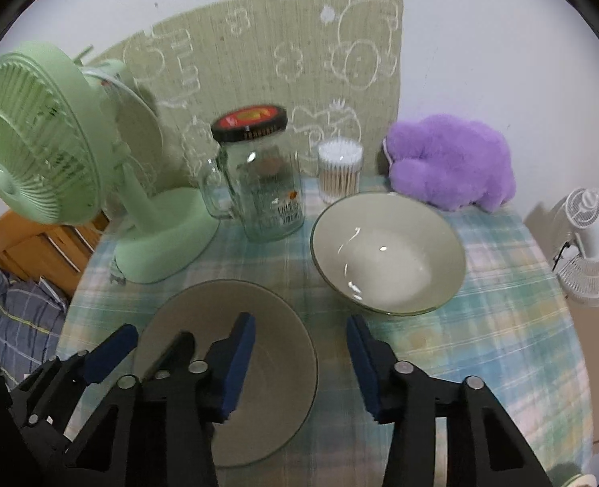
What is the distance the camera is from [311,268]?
9.97 inches

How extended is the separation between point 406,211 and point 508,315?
166 millimetres

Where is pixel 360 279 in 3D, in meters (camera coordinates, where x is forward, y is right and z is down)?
(0.238, 0.060, 0.036)

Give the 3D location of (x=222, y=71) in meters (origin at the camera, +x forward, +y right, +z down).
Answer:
(0.247, -0.096, -0.220)

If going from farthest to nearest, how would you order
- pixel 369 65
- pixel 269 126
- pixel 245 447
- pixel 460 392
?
pixel 369 65
pixel 269 126
pixel 245 447
pixel 460 392

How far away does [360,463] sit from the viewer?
0.13 meters

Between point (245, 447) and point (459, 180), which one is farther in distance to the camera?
point (459, 180)

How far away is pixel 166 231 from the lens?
0.28 meters

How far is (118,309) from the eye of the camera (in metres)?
0.23

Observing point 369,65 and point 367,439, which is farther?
point 369,65

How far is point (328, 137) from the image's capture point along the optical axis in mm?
325

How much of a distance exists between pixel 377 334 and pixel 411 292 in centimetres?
5.2

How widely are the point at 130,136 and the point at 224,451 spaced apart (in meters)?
0.40

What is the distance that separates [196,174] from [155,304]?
0.707 ft

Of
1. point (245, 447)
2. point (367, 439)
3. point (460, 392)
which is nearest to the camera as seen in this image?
point (460, 392)

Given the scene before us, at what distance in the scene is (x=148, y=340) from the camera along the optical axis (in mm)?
141

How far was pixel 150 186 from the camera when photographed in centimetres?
35.5

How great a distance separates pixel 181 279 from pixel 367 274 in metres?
0.20

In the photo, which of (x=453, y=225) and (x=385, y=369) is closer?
(x=385, y=369)

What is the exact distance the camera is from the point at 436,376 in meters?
0.16

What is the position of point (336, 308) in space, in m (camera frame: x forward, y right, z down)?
(0.220, 0.034, 0.059)

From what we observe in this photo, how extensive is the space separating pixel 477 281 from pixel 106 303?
448mm

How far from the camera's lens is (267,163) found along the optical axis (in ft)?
0.70
